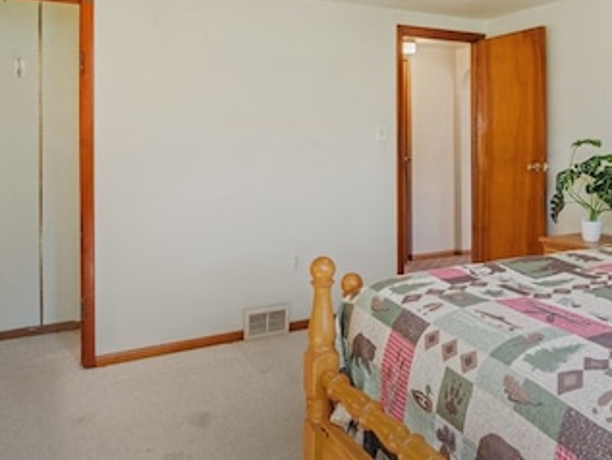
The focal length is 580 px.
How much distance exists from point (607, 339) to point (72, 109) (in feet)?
12.7

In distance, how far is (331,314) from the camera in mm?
1913

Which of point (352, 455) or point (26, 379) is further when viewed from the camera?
point (26, 379)

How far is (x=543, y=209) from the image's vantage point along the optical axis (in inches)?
159

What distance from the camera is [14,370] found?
3730 mm

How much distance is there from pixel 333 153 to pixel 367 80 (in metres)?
0.61

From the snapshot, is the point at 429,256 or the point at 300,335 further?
the point at 429,256

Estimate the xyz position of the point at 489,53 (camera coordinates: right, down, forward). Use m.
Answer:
(1.46, -1.40, 4.33)

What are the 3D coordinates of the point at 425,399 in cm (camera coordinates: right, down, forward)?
(31, 42, 150)

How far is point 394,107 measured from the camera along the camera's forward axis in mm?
4296

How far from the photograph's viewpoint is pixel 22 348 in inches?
161

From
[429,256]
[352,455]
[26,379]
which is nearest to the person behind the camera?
[352,455]

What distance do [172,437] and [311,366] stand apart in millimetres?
1165

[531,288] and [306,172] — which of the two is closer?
[531,288]

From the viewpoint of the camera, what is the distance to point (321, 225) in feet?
13.8

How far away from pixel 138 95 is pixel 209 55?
0.50m

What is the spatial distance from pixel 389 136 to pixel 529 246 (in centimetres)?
133

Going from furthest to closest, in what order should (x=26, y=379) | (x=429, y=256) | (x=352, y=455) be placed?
(x=429, y=256) > (x=26, y=379) > (x=352, y=455)

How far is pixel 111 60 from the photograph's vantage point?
3562 millimetres

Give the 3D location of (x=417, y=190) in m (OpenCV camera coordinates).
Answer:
(1.21, -0.43, 6.06)

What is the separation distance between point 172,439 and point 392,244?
86.5 inches

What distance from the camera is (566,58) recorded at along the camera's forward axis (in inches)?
148

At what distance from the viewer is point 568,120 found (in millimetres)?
3830
